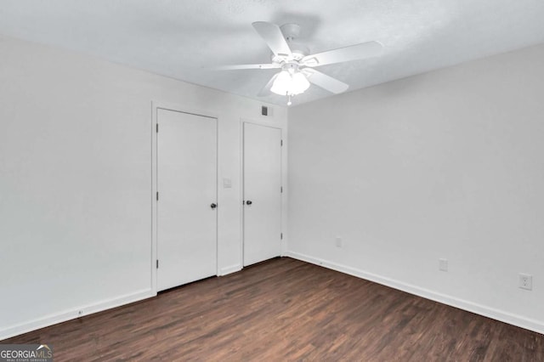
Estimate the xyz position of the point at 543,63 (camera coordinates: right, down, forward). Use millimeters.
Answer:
(2257, -978, 2256)

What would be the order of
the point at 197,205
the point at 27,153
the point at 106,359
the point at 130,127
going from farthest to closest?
the point at 197,205, the point at 130,127, the point at 27,153, the point at 106,359

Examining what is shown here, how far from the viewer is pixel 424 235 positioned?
2.93m

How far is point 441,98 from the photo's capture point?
9.16 feet

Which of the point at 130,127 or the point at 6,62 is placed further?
the point at 130,127

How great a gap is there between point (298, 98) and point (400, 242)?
2300 mm

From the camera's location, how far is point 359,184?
347cm

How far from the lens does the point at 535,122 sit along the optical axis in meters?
2.30

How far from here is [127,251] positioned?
2764 mm

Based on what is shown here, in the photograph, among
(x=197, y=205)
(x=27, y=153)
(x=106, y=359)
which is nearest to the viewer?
(x=106, y=359)

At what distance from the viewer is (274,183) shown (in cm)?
418

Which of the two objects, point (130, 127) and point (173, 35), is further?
point (130, 127)

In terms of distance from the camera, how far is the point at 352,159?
11.6 feet

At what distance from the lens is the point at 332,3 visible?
1.75 meters

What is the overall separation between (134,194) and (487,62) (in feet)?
12.0

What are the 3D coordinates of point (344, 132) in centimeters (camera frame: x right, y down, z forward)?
(97, -65, 362)

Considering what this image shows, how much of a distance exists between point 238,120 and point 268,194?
1.17 metres

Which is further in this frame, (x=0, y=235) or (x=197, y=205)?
(x=197, y=205)

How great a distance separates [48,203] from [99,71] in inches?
50.7

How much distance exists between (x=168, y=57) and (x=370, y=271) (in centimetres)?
328

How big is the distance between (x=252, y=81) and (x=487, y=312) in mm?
3303

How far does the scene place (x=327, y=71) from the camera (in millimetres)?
2818

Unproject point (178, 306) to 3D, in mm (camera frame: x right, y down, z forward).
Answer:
(-935, 1247, 2701)
